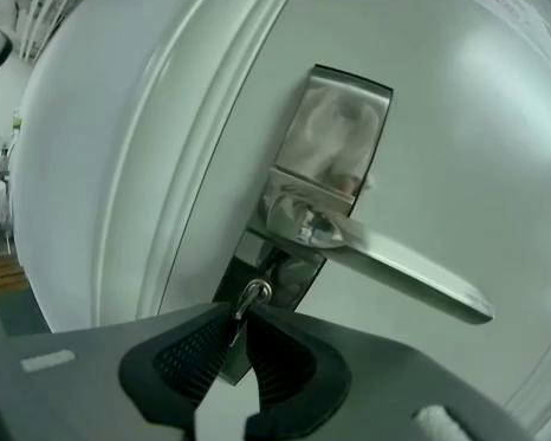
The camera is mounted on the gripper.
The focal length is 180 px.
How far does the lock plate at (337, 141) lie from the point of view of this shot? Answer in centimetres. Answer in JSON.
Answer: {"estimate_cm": 12.3}
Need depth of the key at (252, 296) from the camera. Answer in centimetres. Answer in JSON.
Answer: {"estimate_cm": 14.5}
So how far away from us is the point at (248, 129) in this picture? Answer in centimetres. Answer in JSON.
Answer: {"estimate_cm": 13.5}
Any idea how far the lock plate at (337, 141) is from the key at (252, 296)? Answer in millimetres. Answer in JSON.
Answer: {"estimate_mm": 138}
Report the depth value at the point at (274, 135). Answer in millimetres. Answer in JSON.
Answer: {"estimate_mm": 131}
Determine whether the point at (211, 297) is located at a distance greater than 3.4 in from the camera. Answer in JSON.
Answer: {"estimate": true}
